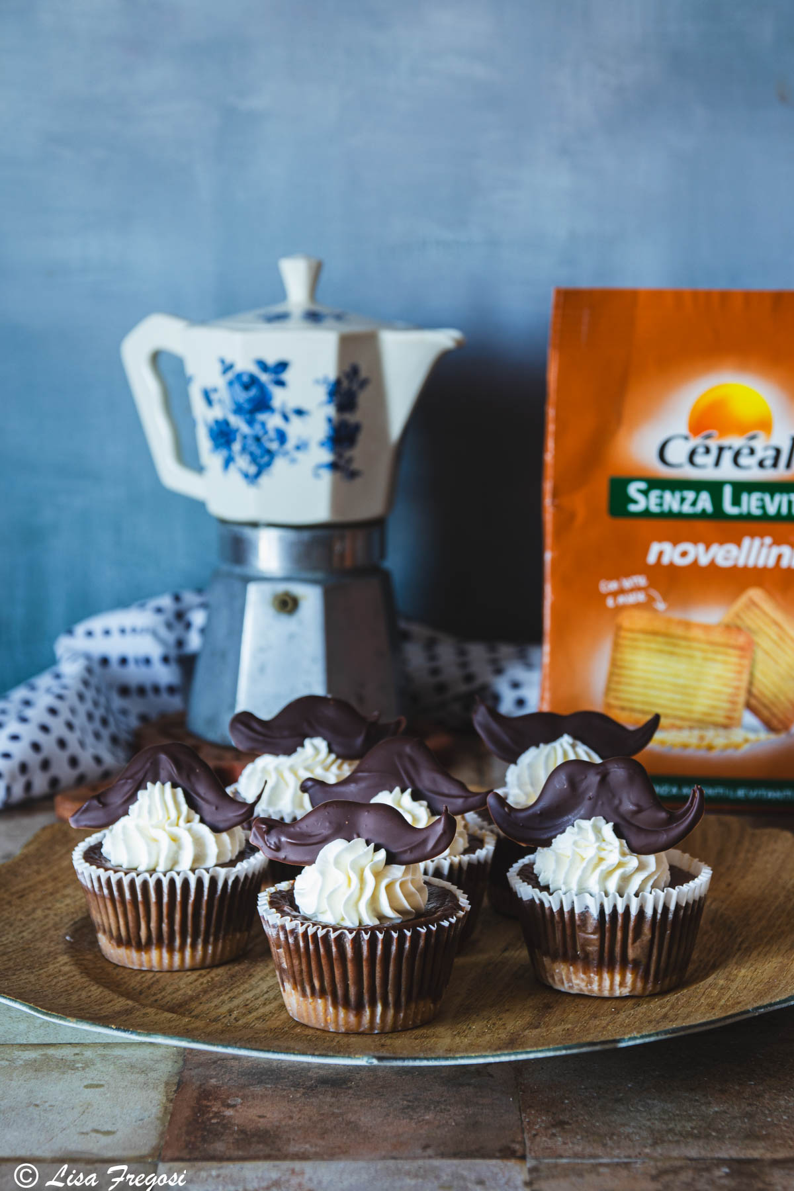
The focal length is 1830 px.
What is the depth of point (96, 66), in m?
0.966
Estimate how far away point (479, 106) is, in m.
0.964
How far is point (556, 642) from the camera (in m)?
0.811
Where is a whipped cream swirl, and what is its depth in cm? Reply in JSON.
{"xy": [167, 835], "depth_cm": 62.7}
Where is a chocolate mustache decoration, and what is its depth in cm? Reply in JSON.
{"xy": [605, 799], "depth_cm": 61.2}
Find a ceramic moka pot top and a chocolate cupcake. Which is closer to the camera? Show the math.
Ceramic moka pot top: at (286, 404), depth ~ 82.0 cm
Chocolate cupcake: at (605, 879), depth ~ 60.1 cm
Comparison: 60.1 < 82.0
Closer: chocolate cupcake
